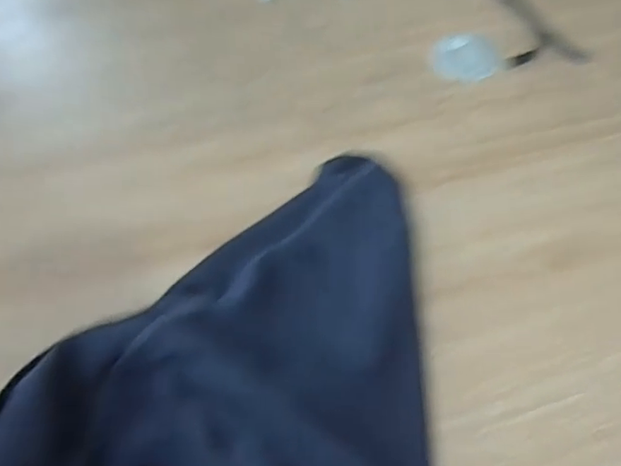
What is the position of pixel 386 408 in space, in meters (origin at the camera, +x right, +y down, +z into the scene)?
(0.051, 0.114, 0.361)

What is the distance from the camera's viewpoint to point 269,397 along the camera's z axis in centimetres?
36.1

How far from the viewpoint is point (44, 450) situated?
358 mm

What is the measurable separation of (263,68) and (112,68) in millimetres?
147

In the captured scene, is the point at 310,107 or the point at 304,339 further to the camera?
the point at 310,107

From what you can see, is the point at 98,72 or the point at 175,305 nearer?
the point at 175,305

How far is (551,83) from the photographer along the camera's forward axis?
1.664 ft

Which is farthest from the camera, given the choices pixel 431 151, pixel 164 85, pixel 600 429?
pixel 164 85

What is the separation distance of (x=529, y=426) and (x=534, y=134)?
25.7 centimetres

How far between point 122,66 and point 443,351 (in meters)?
0.407

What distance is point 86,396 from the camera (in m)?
0.370

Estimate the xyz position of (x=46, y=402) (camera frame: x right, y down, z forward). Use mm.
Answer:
(-155, 101, 361)

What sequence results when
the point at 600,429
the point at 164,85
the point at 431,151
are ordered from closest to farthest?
the point at 600,429
the point at 431,151
the point at 164,85

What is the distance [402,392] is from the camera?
37.2 centimetres

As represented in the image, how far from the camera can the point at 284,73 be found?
20.99 inches

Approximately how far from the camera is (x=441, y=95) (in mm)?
498

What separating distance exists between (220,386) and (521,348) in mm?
214

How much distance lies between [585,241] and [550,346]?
0.100 meters

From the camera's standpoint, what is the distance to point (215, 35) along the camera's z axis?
568 mm

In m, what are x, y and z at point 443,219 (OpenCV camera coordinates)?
(0.110, -0.011, 0.439)

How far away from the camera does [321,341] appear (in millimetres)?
381

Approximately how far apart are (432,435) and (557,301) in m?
0.145

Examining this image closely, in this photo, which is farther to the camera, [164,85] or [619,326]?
[164,85]
